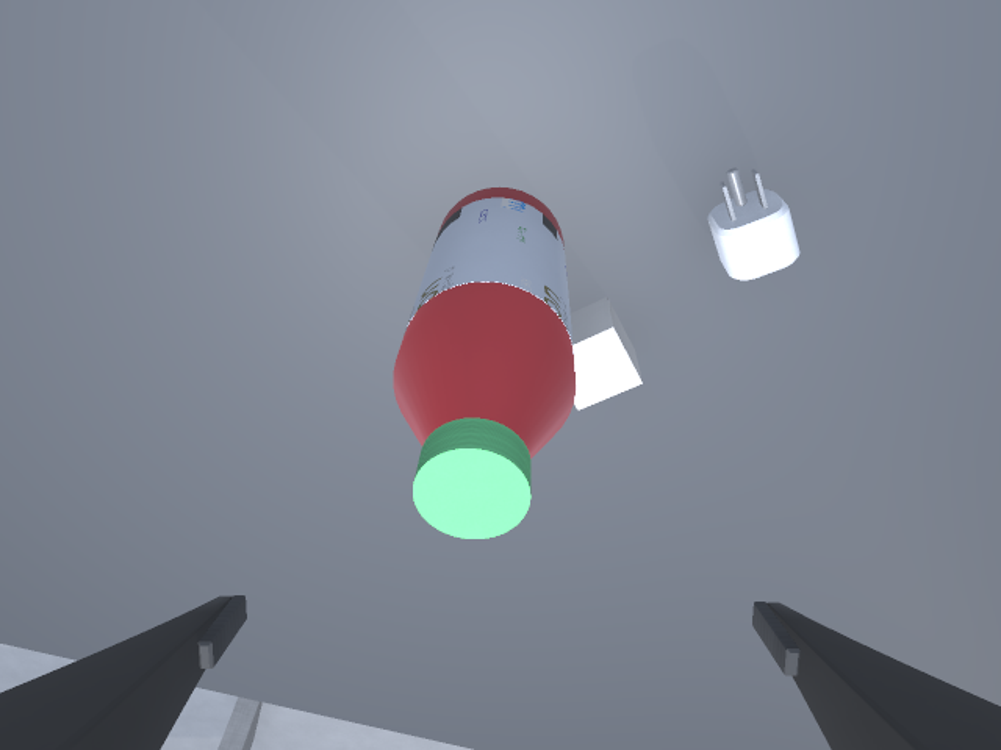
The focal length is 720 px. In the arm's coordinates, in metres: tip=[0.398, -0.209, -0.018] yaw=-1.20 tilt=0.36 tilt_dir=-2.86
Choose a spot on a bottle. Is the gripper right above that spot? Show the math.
Bottle: at (487, 361)
Going straight down, the gripper lands at: (512, 379)
Offset right in the image ≈ -0.007 m
Offset up in the image ≈ 0.004 m
Image right, in the arm's axes = (cos(yaw), sin(yaw)) = (cos(-1.20), sin(-1.20)) = (0.362, -0.932)
Image up, in the arm's axes = (-sin(yaw), cos(yaw)) = (0.932, 0.362)
Move = offset right × image right + offset up × image up = -0.007 × (0.362, -0.932) + 0.004 × (0.932, 0.362) = (0.001, 0.008) m
New position = tip + move = (0.398, -0.209) + (0.001, 0.008) = (0.399, -0.201) m
Length of the move = √(0.001² + 0.008²) = 0.008 m
Lined up (within 0.02 m)? 0.008 < 0.02, so yes
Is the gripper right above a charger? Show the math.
Charger: at (753, 230)
Going straight down, the gripper lands at: (512, 379)
Offset right in the image ≈ 0.091 m
Offset up in the image ≈ 0.009 m
Image right, in the arm's axes = (cos(yaw), sin(yaw)) = (cos(-1.20), sin(-1.20)) = (0.362, -0.932)
Image up, in the arm's axes = (-sin(yaw), cos(yaw)) = (0.932, 0.362)
Move = offset right × image right + offset up × image up = 0.091 × (0.362, -0.932) + 0.009 × (0.932, 0.362) = (0.041, -0.082) m
New position = tip + move = (0.398, -0.209) + (0.041, -0.082) = (0.439, -0.291) m
Length of the move = √(0.041² + (-0.082)²) = 0.092 m
Lined up (within 0.02 m)? 0.092 ≥ 0.02, so no
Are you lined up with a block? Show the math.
Block: at (601, 355)
Going straight down, the gripper lands at: (512, 379)
Offset right in the image ≈ 0.037 m
Offset up in the image ≈ -0.051 m (as if seen from straight overhead; perspective puts the point's pixel above the landing spot)
Image right, in the arm's axes = (cos(yaw), sin(yaw)) = (cos(-1.20), sin(-1.20)) = (0.362, -0.932)
Image up, in the arm's axes = (-sin(yaw), cos(yaw)) = (0.932, 0.362)
Move = offset right × image right + offset up × image up = 0.037 × (0.362, -0.932) + (-0.051) × (0.932, 0.362) = (-0.034, -0.053) m
New position = tip + move = (0.398, -0.209) + (-0.034, -0.053) = (0.364, -0.262) m
Length of the move = √((-0.034)² + (-0.053)²) = 0.063 m
Lined up (within 0.02 m)? 0.063 ≥ 0.02, so no
